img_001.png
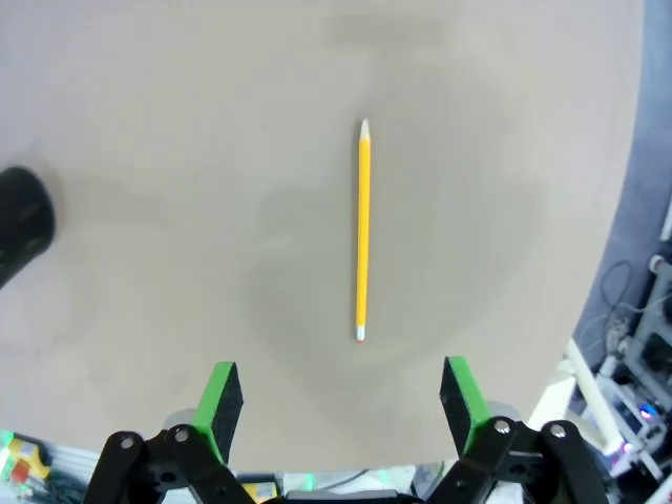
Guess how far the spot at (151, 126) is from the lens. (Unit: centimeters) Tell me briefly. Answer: Estimated at 23.5cm.
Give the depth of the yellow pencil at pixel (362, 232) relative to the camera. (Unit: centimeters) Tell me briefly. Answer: About 28.2cm.
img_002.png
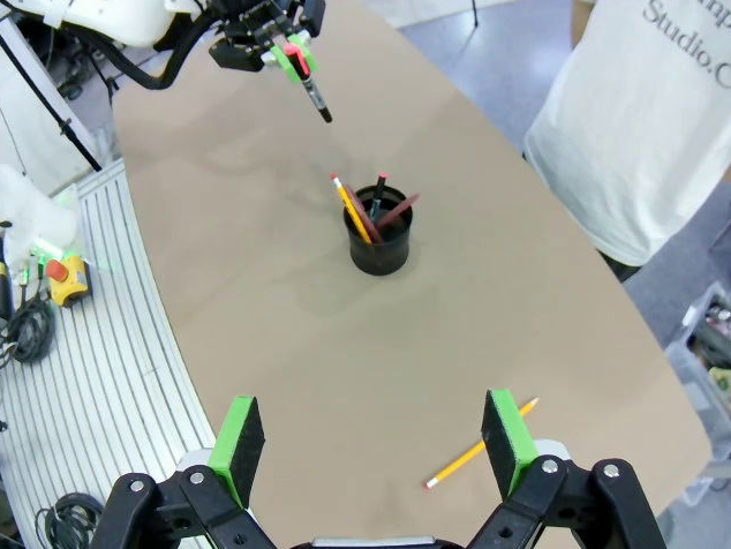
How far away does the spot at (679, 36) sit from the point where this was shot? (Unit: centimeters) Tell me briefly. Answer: Somewhere near 35.9cm.
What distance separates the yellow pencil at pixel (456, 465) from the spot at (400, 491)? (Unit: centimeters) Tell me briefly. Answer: Close to 7.5cm.
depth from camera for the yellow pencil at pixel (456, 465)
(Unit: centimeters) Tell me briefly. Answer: 46.7cm or so.
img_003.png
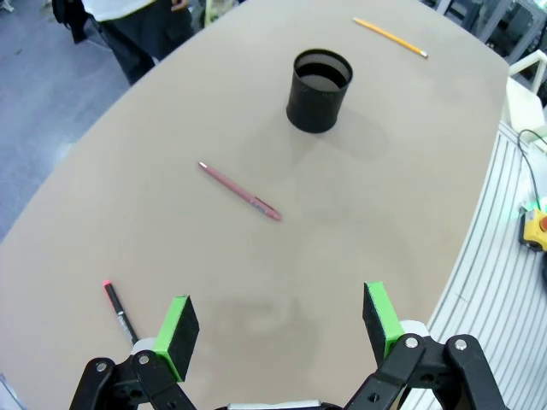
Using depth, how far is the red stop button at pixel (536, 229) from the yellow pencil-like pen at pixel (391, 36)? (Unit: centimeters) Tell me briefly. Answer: Close to 54.1cm.
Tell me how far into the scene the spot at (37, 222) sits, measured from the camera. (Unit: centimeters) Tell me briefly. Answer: Approximately 39.1cm.
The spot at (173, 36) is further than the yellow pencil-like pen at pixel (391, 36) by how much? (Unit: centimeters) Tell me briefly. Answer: 34.5cm farther.
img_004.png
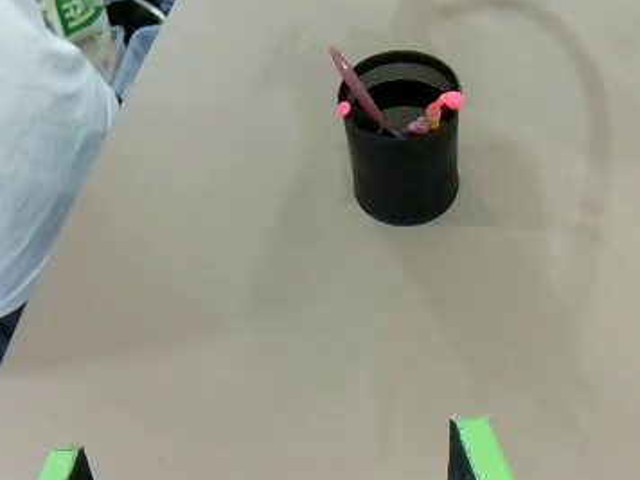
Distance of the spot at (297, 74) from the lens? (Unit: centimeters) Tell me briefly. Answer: 59.3cm.
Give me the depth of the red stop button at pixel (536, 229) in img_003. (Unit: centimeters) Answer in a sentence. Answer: It's 52.6cm away.
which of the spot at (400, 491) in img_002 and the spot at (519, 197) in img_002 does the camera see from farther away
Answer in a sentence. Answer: The spot at (519, 197) in img_002 is further.
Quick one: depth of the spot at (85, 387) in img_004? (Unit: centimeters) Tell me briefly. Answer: 45.7cm.
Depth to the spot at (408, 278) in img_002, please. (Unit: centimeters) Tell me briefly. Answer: About 56.7cm from the camera.
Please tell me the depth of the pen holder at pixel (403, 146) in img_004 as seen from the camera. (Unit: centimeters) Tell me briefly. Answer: Around 41.2cm.
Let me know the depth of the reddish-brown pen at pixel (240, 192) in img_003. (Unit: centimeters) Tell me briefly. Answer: Around 42.4cm.
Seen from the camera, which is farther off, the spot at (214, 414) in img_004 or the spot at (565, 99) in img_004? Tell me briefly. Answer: The spot at (565, 99) in img_004, by depth.
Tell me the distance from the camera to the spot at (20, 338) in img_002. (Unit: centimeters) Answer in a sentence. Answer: It's about 67.9cm away.
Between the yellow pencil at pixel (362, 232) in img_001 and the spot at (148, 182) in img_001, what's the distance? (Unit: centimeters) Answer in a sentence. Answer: I get 16.4cm.
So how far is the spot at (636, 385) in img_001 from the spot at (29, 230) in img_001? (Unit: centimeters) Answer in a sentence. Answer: It's about 266.4cm.
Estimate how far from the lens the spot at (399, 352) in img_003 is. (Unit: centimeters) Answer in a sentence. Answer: I'd estimate 9.1cm.
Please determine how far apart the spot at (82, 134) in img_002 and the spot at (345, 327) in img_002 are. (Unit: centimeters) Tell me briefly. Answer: About 203.5cm.
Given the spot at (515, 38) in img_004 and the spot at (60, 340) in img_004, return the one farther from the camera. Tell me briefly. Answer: Looks like the spot at (515, 38) in img_004.
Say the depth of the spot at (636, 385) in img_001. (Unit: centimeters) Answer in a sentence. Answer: It's about 171.7cm away.
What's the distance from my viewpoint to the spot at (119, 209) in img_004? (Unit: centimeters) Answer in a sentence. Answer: Its depth is about 54.1cm.
